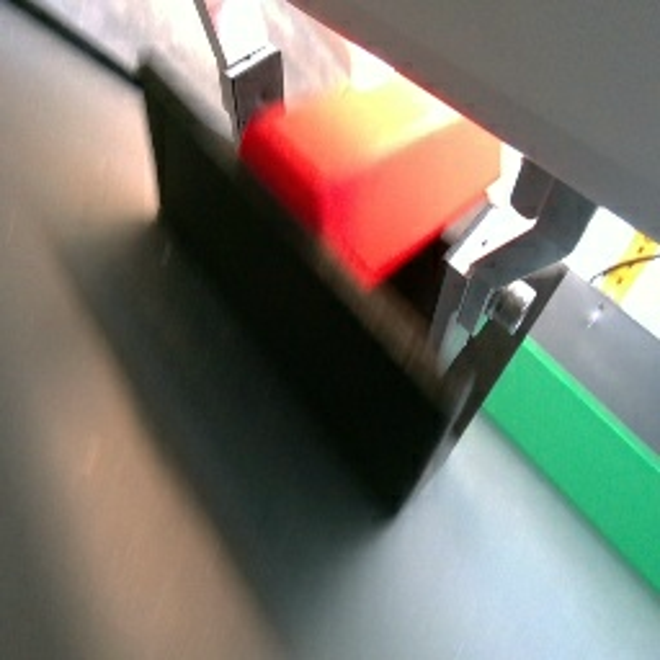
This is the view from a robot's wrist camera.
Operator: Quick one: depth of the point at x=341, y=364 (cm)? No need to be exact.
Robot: 10 centimetres
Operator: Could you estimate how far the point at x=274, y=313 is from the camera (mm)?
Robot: 112 millimetres
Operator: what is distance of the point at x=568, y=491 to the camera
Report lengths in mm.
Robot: 267 millimetres
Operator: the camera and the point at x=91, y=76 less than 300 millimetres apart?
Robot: Yes
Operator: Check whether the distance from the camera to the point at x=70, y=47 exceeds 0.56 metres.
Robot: No
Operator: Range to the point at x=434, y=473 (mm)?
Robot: 148 millimetres
